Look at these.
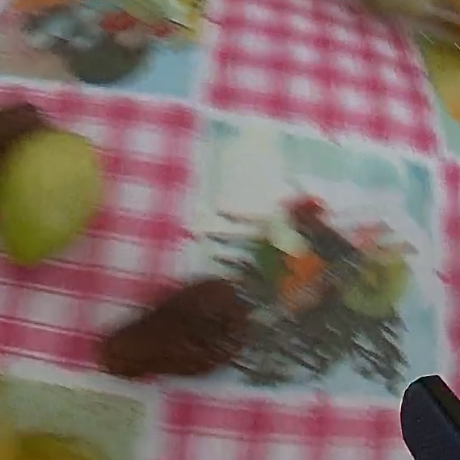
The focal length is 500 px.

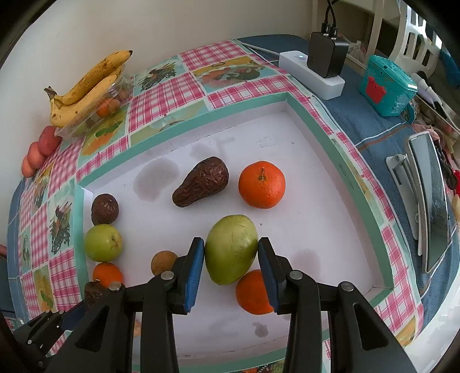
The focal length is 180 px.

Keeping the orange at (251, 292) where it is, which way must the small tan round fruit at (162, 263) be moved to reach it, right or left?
Right.

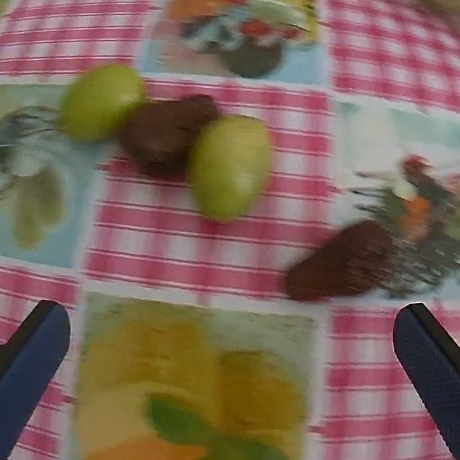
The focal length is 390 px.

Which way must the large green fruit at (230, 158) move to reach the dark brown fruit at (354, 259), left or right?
Right.

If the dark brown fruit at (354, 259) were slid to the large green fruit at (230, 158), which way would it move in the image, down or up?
Up.

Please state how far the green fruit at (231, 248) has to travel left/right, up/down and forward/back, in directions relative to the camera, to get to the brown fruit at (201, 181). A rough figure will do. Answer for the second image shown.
Left by 24 mm, then up by 45 mm, then forward by 34 mm.

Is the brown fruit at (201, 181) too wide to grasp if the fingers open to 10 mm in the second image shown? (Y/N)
Y.

